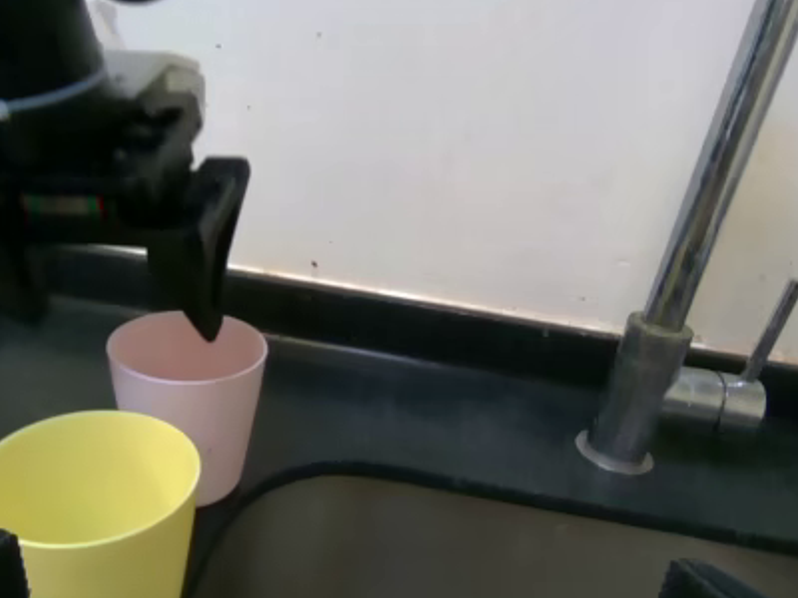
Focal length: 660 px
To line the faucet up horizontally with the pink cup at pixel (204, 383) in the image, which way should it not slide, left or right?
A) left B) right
B)
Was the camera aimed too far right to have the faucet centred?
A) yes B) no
B)
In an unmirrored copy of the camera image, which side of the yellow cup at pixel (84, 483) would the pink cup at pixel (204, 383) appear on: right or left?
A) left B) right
B)
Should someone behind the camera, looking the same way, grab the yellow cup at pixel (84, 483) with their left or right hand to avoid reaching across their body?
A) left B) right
A)
